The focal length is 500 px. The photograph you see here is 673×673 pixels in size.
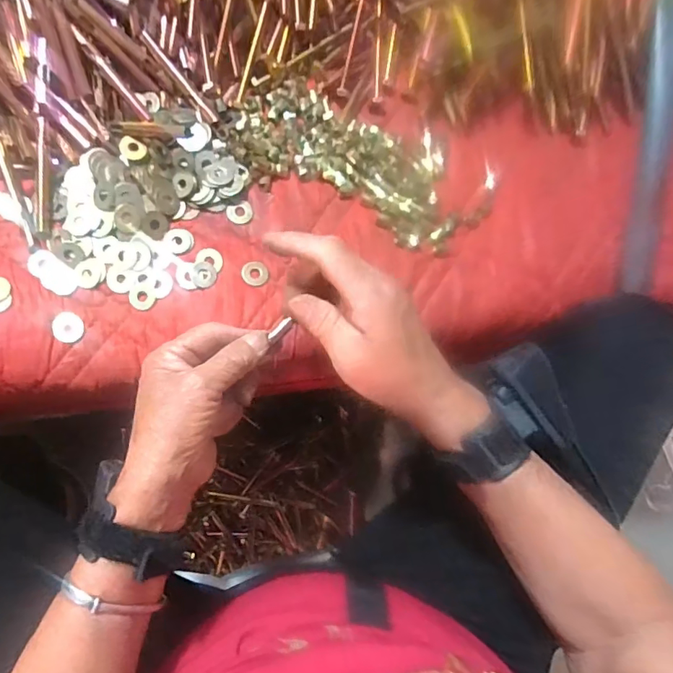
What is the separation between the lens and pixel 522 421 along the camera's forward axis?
340mm

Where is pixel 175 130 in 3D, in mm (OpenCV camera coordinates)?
(-139, -168, 434)

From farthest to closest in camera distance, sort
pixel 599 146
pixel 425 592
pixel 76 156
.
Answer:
pixel 425 592 > pixel 599 146 > pixel 76 156

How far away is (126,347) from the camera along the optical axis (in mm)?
387

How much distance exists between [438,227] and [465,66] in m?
0.158

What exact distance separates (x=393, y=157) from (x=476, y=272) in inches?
4.94

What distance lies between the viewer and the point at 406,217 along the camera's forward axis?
46.9cm

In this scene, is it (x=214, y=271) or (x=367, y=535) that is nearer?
(x=214, y=271)

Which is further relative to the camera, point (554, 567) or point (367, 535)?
point (367, 535)

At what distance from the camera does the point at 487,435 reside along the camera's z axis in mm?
316

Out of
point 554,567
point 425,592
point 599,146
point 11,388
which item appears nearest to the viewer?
point 554,567

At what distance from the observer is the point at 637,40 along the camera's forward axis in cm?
52.5

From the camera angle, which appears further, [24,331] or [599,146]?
[599,146]

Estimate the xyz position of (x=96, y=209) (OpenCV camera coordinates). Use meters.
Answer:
(-0.200, -0.101, 0.406)

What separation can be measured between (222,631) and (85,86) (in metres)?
0.440

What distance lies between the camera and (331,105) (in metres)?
0.491

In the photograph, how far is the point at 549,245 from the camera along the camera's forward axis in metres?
0.497

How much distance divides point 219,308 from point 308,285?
0.342 ft

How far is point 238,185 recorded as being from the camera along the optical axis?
0.442 meters

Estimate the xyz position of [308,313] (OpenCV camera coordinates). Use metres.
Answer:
(-0.021, -0.012, 0.326)

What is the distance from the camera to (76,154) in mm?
415

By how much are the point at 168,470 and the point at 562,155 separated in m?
0.465

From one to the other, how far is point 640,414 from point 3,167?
0.537 meters
